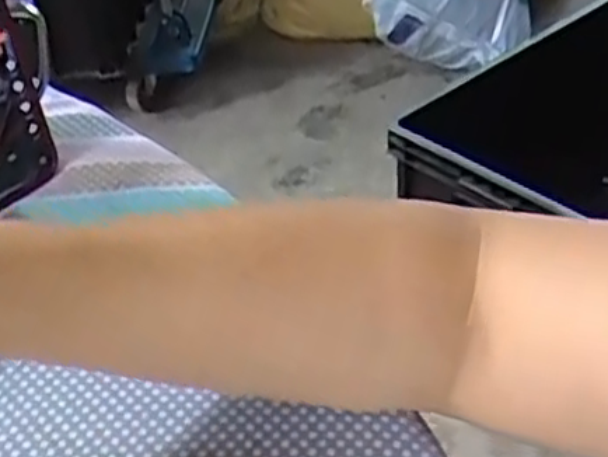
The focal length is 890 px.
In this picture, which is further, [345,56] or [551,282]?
[345,56]

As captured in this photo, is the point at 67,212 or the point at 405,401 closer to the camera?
the point at 405,401

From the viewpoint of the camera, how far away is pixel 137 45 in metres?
2.09

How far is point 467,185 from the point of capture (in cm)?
131.6

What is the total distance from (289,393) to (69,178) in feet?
0.69

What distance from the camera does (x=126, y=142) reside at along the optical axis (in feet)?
1.62

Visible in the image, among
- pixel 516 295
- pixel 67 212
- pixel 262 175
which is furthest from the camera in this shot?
pixel 262 175

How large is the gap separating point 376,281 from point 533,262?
0.06 m

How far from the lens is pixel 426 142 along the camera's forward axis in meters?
1.33

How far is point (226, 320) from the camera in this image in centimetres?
30.3

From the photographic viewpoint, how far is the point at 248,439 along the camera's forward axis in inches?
13.04

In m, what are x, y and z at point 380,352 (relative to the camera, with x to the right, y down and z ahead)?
(0.026, 0.043, 0.310)

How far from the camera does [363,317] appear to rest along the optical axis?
0.994 ft

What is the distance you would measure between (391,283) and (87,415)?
13.4 cm

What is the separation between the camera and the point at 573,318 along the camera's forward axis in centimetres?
29.8

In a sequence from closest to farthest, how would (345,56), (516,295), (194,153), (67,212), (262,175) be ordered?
1. (516,295)
2. (67,212)
3. (262,175)
4. (194,153)
5. (345,56)

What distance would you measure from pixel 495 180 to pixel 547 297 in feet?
3.26

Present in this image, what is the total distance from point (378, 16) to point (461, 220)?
5.726ft

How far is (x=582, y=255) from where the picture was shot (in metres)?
0.31

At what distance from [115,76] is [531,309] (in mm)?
1790

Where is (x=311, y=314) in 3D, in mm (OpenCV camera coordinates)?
(3, 29, 304)

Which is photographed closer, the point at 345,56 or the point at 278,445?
the point at 278,445

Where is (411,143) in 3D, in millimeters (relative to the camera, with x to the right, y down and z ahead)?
(160, -127, 1350)
